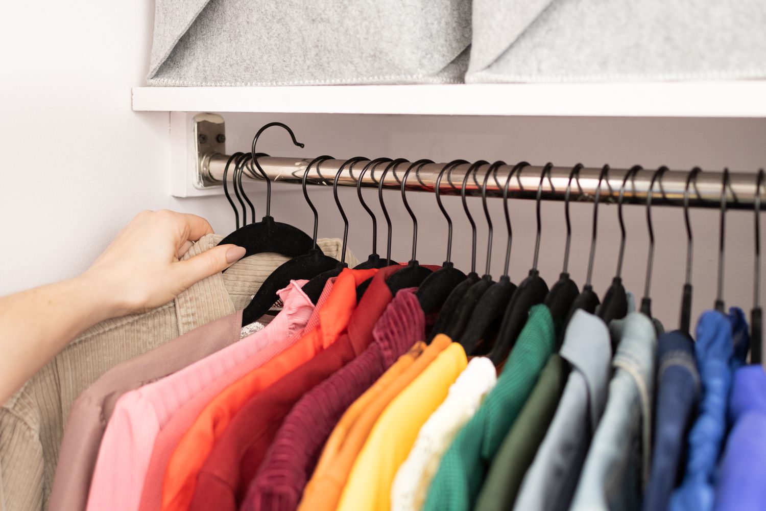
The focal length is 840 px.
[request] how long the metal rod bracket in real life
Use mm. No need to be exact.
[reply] Around 79 millimetres long.
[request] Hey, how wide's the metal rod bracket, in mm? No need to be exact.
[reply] 34 millimetres wide.
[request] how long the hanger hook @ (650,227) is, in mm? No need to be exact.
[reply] About 113 millimetres.
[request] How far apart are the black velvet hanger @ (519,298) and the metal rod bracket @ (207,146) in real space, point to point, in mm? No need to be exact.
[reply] Straight line: 395 millimetres.
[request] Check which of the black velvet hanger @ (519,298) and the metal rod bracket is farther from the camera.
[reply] The metal rod bracket is farther.
